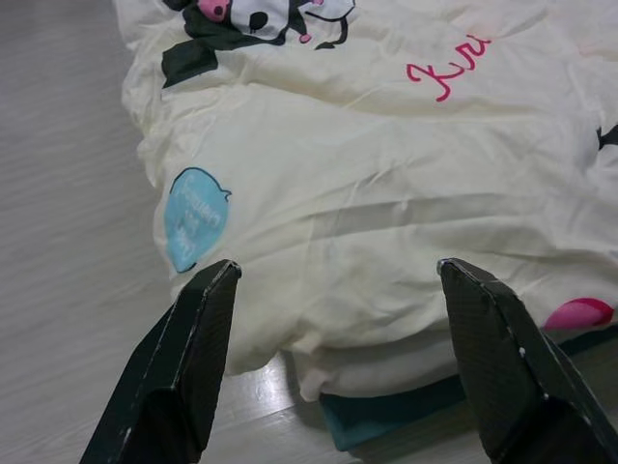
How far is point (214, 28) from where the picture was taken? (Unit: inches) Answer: It's roughly 16.1 in from the lens.
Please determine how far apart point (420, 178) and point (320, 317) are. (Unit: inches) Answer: Around 4.8 in, point to point.
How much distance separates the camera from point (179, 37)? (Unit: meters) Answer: Somewhere near 0.424 m.
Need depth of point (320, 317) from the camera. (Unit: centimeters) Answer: I'd say 27.0 cm.
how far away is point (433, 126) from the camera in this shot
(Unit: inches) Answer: Its depth is about 12.1 in.
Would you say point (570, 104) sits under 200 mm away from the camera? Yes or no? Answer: no
